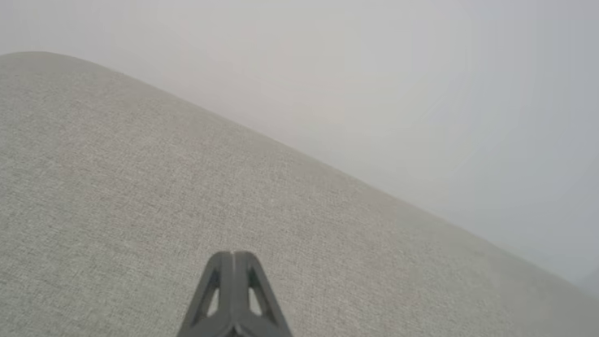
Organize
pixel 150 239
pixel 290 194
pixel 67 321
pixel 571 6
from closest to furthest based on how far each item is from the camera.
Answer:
1. pixel 67 321
2. pixel 150 239
3. pixel 290 194
4. pixel 571 6

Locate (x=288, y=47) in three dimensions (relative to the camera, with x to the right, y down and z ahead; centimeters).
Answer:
(-2.0, -18.2, 62.8)

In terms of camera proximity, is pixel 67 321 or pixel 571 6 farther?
pixel 571 6

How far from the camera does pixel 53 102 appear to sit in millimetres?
340

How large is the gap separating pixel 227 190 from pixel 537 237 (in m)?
0.67

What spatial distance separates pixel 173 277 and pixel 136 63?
1.653 feet

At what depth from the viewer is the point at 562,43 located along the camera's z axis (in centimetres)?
62.3

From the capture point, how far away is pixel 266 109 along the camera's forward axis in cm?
67.1

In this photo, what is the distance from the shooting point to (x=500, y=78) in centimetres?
64.8

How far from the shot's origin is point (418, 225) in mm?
449

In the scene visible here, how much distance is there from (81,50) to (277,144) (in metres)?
0.40

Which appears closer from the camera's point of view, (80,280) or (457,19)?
(80,280)

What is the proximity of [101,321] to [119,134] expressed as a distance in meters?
0.19

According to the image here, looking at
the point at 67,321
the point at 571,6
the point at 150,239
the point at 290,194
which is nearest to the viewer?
the point at 67,321

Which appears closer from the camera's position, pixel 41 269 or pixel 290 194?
pixel 41 269

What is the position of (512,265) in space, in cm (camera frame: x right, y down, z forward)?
(23.7, 11.1, 48.0)

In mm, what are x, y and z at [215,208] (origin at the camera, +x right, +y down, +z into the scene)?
(-66, 32, 306)

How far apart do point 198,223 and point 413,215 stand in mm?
272

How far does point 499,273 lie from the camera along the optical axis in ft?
1.46

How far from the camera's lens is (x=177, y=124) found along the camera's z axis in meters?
0.41

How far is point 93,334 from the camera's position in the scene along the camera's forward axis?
0.18 meters

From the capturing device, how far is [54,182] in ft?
0.83

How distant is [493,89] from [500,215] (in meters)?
0.24
